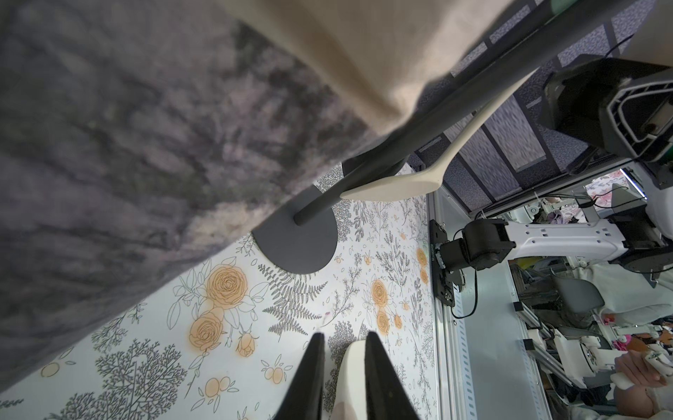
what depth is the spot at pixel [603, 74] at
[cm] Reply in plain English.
I'd estimate 22.0 cm.
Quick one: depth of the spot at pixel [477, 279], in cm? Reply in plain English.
It's roughly 68.4 cm from the lens.
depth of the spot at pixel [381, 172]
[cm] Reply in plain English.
23.7 cm from the camera.
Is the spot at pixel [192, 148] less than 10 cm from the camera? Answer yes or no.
yes
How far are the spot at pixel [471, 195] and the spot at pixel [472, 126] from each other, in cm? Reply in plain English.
About 71.6 cm apart.
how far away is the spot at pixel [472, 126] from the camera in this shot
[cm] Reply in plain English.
The spot at pixel [472, 126] sits about 19.2 cm away.
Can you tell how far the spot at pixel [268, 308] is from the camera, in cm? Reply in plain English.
Roughly 26.2 cm from the viewpoint.
